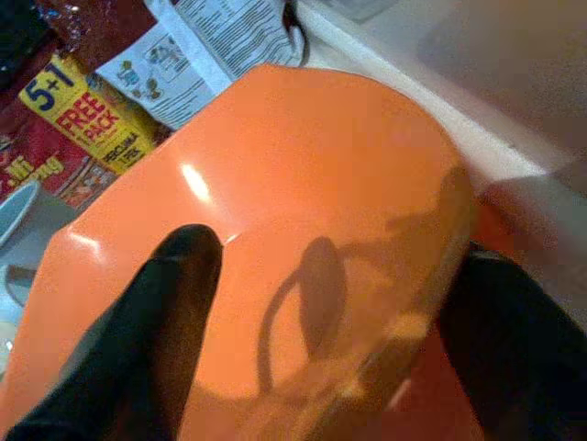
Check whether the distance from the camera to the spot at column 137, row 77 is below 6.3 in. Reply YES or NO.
NO
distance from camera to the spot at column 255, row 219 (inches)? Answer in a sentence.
The estimated depth of the spot at column 255, row 219 from the camera is 7.4 in.
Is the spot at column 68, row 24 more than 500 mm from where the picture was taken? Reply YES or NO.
NO
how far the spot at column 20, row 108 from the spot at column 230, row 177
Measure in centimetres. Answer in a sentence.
distance from the spot at column 20, row 108 to the spot at column 230, row 177 is roughly 22.1 cm
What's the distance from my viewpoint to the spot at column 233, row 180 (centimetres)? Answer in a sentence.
From the lens, the spot at column 233, row 180 is about 19.0 cm away.
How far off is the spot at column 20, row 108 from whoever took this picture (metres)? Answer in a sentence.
From the viewpoint of this photo, the spot at column 20, row 108 is 0.295 m away.
